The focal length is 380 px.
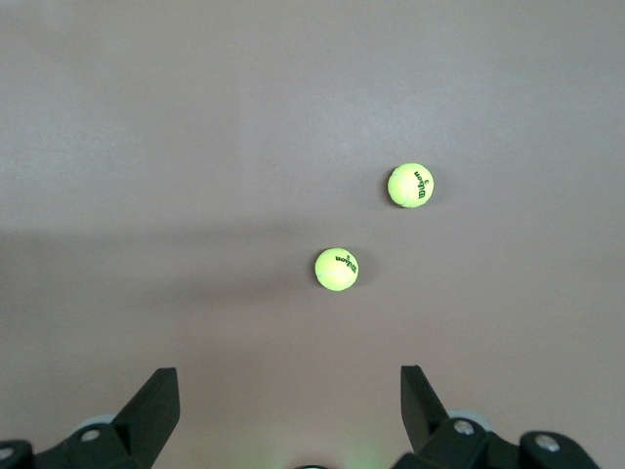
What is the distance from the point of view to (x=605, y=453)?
697mm

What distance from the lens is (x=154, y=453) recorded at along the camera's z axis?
12.6 cm

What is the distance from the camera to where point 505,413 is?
68.7 centimetres

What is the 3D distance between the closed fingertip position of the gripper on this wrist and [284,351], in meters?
0.533

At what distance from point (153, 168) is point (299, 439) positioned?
55.3 centimetres

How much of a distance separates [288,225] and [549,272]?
1.481ft

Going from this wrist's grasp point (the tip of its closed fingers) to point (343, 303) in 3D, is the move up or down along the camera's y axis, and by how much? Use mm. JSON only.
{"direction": "down", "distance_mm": 57}

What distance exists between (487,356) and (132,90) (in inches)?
29.61

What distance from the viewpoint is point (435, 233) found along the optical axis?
0.633 metres

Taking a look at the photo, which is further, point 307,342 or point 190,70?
point 307,342

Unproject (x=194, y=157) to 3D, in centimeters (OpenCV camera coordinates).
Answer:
(-19.6, -12.8, 61.8)

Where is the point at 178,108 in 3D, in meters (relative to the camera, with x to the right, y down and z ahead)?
(-0.220, -0.205, 0.605)

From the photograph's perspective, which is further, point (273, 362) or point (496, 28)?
point (273, 362)

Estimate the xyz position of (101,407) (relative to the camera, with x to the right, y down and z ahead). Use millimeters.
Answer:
(-400, 322, 700)

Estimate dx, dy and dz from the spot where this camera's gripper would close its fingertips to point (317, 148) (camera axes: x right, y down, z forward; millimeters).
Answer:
(16, -202, 449)

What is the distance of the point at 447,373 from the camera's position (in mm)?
676

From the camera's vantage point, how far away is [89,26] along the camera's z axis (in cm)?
58.6

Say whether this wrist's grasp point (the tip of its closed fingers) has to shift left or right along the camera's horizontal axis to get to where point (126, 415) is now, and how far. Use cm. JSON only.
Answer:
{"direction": "left", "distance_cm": 4.7}

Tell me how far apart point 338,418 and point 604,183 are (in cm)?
61.1

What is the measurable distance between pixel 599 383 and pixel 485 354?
0.214 meters

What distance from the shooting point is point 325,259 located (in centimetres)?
59.6

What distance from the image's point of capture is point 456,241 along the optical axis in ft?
2.083

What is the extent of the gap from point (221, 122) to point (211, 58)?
0.099m

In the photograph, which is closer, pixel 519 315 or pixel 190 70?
pixel 190 70

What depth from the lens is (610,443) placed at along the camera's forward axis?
693mm
